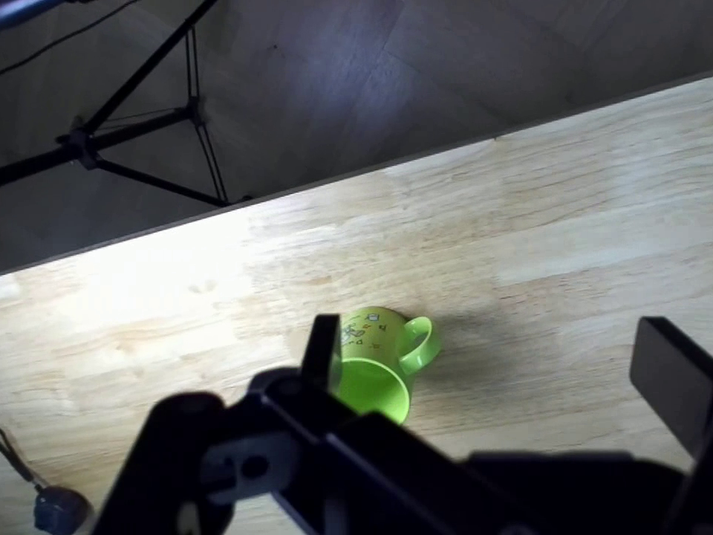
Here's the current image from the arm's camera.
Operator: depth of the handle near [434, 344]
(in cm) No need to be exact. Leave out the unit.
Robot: 47
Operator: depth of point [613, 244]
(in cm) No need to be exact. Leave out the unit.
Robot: 47
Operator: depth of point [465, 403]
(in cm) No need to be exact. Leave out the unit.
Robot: 57
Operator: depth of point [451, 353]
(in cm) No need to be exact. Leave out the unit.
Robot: 55
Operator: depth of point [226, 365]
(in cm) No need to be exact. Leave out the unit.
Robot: 61
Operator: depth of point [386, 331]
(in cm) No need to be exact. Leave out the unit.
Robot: 50
